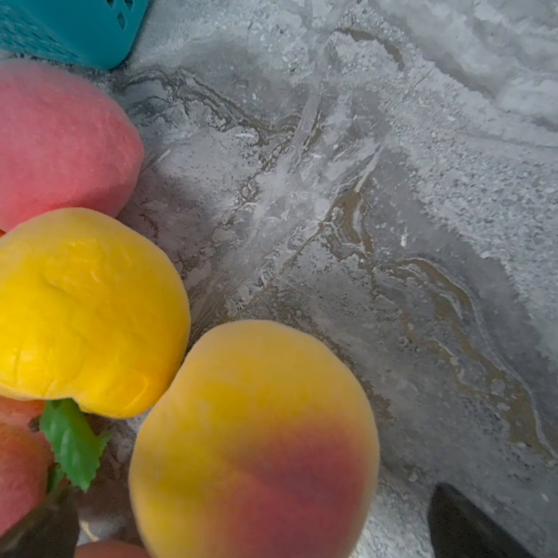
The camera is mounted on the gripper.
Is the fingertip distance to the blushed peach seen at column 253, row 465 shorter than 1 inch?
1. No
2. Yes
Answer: 2
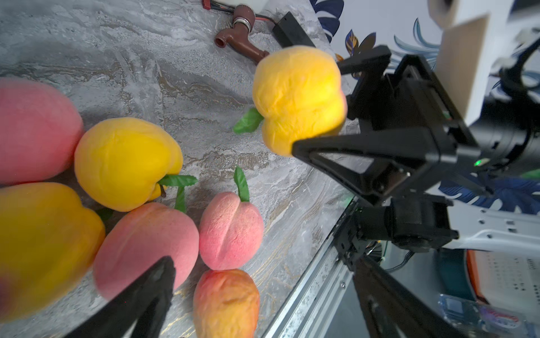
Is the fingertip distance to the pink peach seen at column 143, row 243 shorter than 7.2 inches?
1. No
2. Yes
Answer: 2
